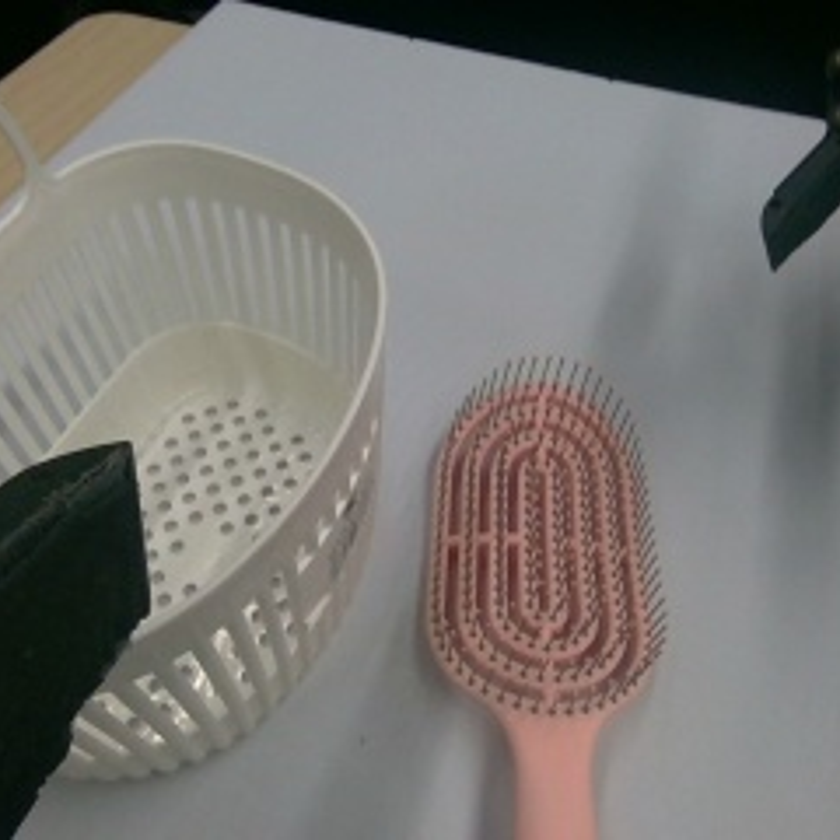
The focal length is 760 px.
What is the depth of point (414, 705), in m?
0.231
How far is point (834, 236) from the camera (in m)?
0.372
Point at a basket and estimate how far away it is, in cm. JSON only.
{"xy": [152, 309], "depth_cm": 25.9}
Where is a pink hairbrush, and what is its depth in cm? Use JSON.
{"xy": [544, 628], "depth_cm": 23.1}
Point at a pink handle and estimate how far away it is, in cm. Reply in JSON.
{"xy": [551, 740], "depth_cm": 20.4}
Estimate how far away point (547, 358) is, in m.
0.318
